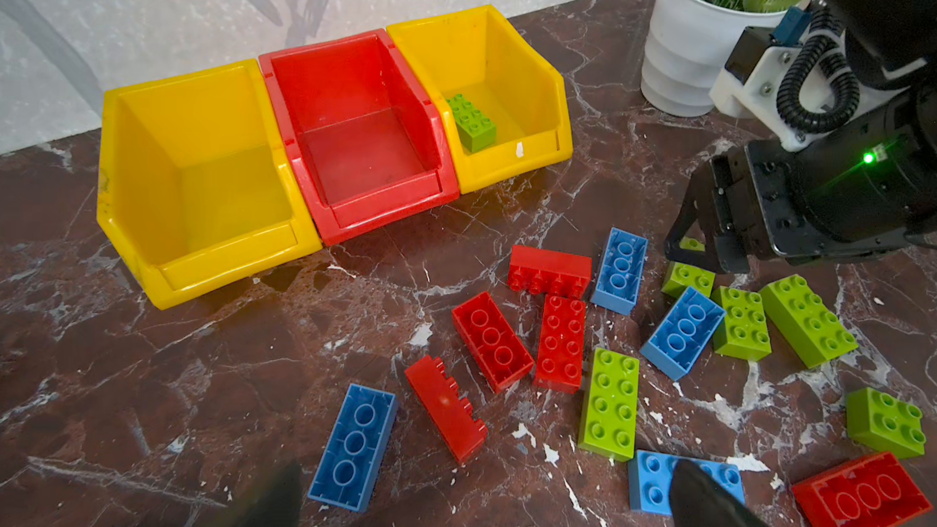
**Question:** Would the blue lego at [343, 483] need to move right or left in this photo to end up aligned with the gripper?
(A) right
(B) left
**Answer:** A

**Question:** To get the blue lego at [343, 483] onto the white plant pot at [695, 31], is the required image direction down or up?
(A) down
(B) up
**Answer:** B

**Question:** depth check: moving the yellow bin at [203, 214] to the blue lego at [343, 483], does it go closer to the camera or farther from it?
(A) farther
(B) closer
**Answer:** B

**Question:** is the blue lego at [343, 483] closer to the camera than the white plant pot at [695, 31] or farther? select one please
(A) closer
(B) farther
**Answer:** A

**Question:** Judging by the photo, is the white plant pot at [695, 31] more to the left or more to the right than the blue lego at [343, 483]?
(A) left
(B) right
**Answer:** B

